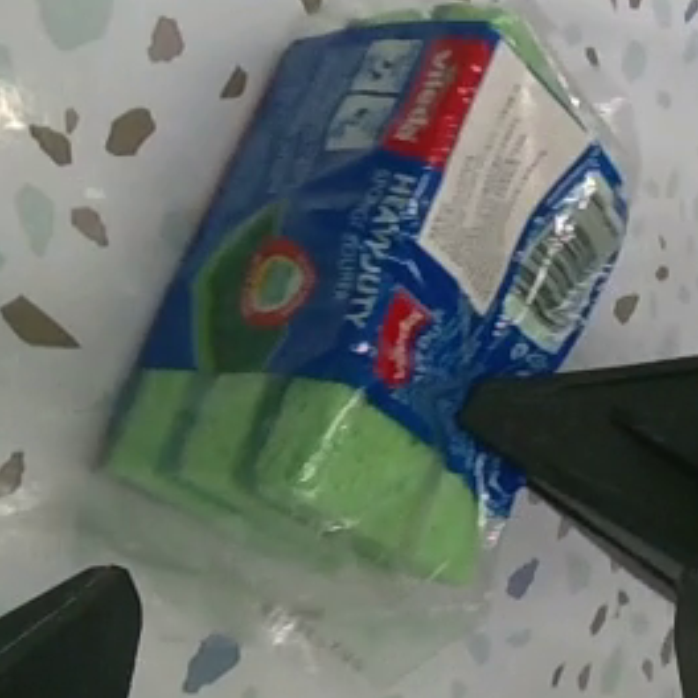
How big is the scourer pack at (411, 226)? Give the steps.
Physical span ~ 12.9 cm
Endpoints: (270, 558), (504, 11)
Span in pixels = sqrt((504 - 270)**2 + (558 - 11)**2) = 595 px
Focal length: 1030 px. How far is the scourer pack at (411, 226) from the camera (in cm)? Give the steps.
Depth = focal length * physical span / span in pixels = 1030 * 12.9 / 595 = 22.3 cm
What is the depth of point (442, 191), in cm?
21.1
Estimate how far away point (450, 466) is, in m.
0.229
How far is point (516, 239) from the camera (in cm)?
23.4
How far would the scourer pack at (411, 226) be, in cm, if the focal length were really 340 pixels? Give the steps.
Depth = focal length * physical span / span in pixels = 340 * 12.9 / 595 = 7.4 cm
